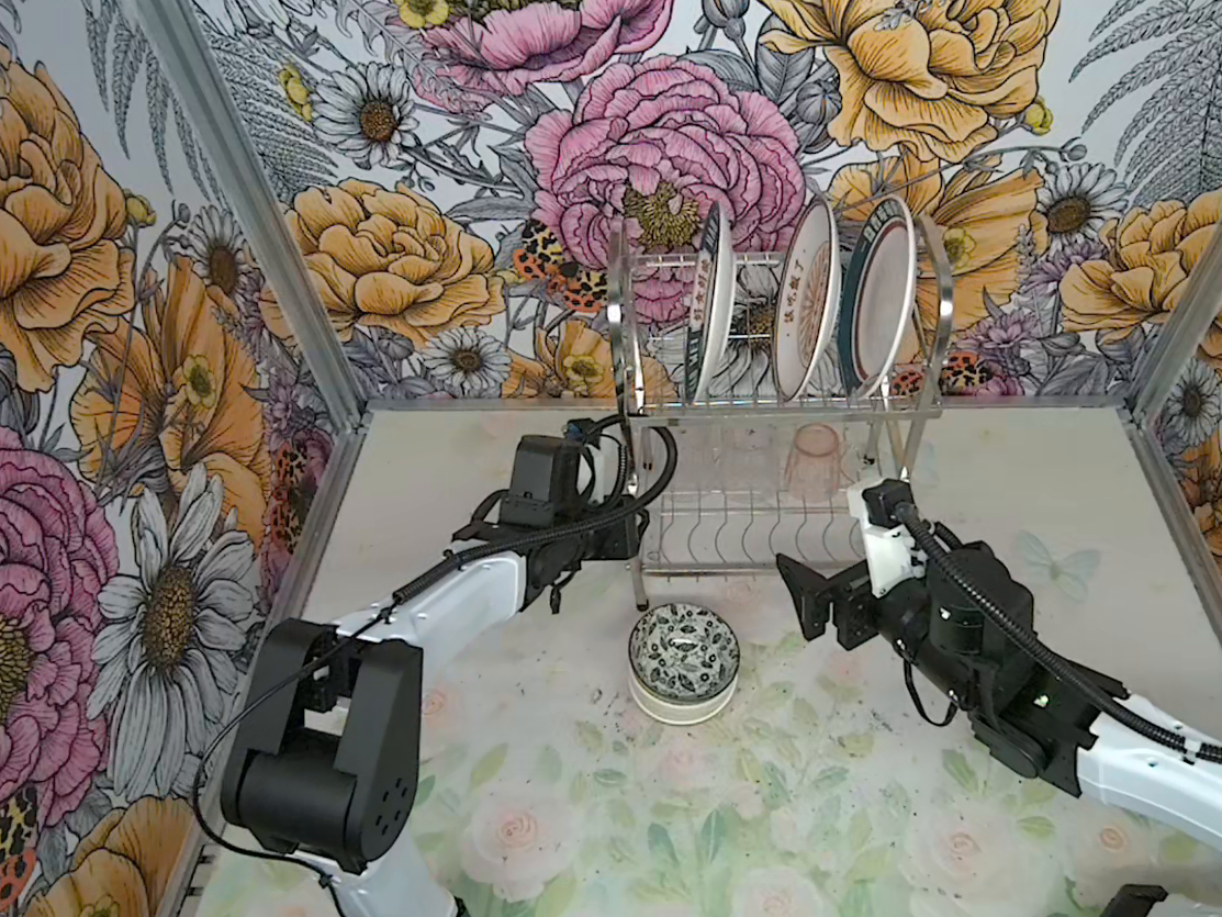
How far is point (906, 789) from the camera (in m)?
0.878
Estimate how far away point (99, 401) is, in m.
0.767
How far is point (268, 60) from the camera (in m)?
0.906
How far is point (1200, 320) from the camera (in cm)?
115.0
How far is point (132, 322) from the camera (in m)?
0.814
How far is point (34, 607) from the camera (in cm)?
69.5
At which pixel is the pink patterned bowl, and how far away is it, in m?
(681, 650), 0.924 m
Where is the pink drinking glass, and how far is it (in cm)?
(811, 463), 102.6 cm
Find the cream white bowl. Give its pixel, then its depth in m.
(703, 709), 0.854 m
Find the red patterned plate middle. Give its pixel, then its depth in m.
(799, 289), 0.902 m
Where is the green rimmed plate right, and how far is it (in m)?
(882, 288), 0.906 m
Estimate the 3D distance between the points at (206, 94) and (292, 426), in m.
0.416
